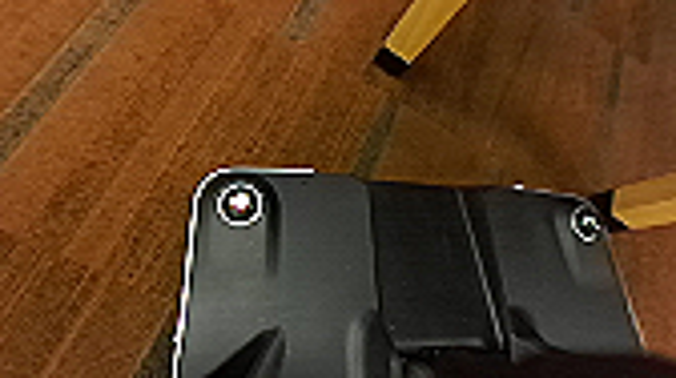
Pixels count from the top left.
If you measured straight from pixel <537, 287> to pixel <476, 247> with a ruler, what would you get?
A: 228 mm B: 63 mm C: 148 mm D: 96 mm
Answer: D
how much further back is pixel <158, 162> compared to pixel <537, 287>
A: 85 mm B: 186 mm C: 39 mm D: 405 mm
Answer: B
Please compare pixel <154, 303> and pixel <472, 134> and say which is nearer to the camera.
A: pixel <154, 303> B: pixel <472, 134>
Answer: A
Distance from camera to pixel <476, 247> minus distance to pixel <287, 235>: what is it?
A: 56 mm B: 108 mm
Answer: B
